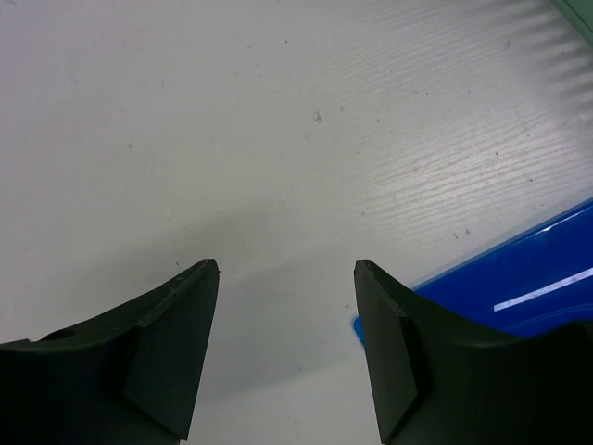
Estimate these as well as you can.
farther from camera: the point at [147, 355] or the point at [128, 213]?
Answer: The point at [128, 213]
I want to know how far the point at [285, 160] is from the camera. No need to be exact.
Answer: Approx. 25 centimetres
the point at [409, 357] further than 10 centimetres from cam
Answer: No
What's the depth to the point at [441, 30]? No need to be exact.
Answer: Approx. 23 centimetres
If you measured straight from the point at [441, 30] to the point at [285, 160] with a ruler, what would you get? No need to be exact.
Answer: Approx. 13 centimetres
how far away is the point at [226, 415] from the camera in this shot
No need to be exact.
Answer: Approx. 26 centimetres
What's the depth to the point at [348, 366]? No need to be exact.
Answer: Approx. 25 centimetres
